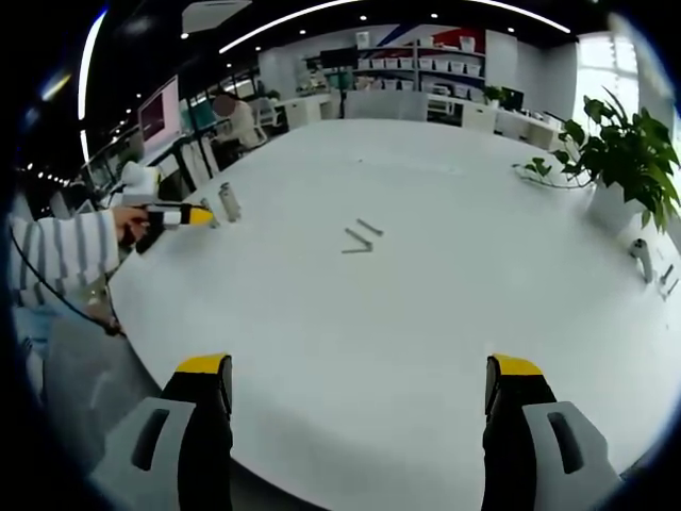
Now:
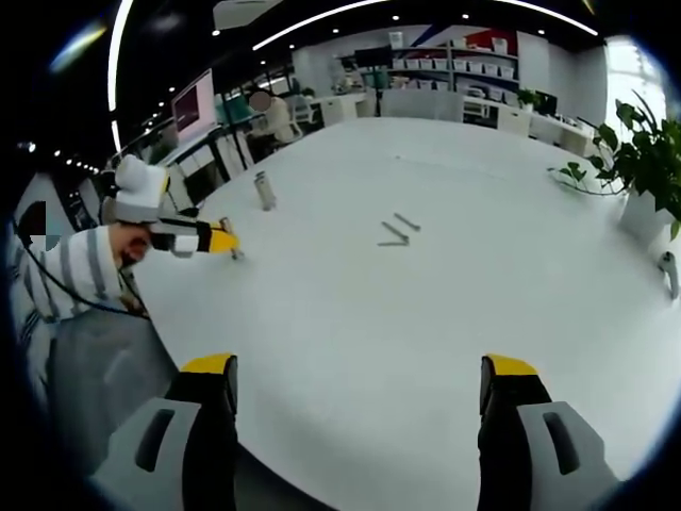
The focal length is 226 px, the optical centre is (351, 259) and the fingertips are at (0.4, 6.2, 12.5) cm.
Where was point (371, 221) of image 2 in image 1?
[336, 228]
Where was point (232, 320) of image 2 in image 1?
[207, 331]
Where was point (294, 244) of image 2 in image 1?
[260, 255]
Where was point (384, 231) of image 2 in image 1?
[348, 238]
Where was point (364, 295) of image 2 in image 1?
[332, 303]
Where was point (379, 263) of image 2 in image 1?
[346, 270]
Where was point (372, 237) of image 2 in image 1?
[337, 245]
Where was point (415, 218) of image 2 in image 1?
[378, 223]
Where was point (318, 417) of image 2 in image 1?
[310, 424]
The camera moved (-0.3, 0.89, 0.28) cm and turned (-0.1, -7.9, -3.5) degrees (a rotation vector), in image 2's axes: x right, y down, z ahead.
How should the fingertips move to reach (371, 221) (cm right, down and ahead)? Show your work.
In image 1: (336, 228)
Lens distortion: small
Without the rotation = (336, 228) rotated by (0.1, 7.9, 3.5) degrees = (369, 228)
Parallax in y = 228 - 221 = 7 px, too small to triangulate
Depth: about 32.6 cm
Right of the camera = (x - centre x) * depth / focal length = (371 - 351) * 32.6 / 226 = 2.9 cm
Down from the camera = (y - centre y) * depth / focal length = (221 - 259) * 32.6 / 226 = -5.5 cm
Offset = (right, down, depth) - fingertips = (2.9, -5.5, 32.6) - (0.4, 6.2, 12.5) = (2.5, -11.7, 20.1) cm
Between the fingers? no
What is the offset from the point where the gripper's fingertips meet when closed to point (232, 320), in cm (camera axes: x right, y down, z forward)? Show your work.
In image 1: (207, 331)
Lens distortion: too large to triangulate
Depth: about 23.3 cm
Right of the camera: about -14.0 cm
Down from the camera: about 7.2 cm
Offset = (right, down, depth) - fingertips = (-14.0, 7.2, 23.3) - (0.4, 6.2, 12.5) = (-14.4, 1.0, 10.8) cm
Between the fingers? no
